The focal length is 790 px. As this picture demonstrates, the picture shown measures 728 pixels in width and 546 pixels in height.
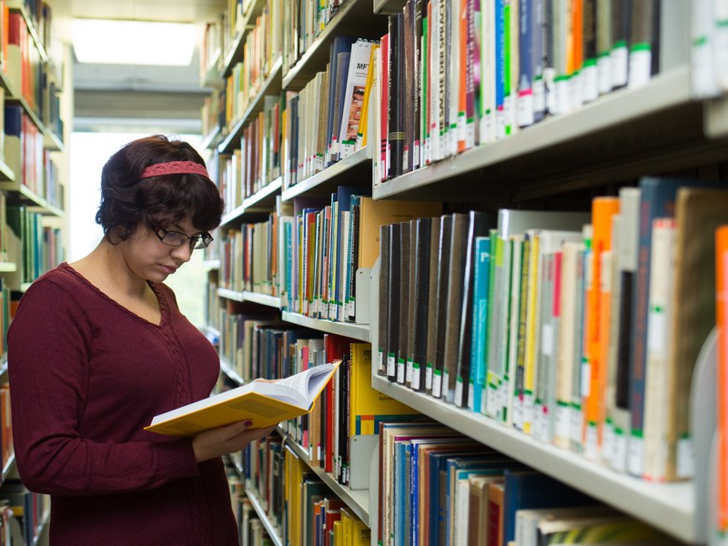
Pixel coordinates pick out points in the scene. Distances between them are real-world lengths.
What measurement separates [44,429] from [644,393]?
3.51 feet

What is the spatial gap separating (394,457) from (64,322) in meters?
0.65

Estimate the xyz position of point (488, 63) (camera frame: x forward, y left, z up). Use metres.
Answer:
(1.04, -0.16, 0.28)

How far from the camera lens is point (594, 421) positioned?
0.80 meters

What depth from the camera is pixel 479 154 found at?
1.07 m

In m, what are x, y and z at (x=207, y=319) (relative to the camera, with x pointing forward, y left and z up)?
(5.63, 1.13, -0.34)

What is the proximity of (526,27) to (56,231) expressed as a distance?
429cm

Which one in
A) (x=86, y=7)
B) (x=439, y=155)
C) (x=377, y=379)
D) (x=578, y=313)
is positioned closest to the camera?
(x=578, y=313)

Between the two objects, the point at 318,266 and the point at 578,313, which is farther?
the point at 318,266

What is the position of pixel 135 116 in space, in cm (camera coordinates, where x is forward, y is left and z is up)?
(650, 190, 131)

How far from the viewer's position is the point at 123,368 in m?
1.49

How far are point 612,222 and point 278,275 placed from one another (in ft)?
6.27

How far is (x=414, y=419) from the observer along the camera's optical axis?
1717mm

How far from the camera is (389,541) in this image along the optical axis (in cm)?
146

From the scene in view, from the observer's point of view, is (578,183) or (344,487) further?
(344,487)

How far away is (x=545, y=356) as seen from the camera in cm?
90

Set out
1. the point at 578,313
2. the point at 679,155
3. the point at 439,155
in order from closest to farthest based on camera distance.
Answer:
the point at 578,313
the point at 679,155
the point at 439,155

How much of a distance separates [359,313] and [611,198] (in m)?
1.00

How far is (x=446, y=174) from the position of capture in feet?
3.91

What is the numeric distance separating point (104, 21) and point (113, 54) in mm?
364

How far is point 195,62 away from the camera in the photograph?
634cm

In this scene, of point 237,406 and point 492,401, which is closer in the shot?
point 492,401

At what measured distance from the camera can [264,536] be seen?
3.10 metres
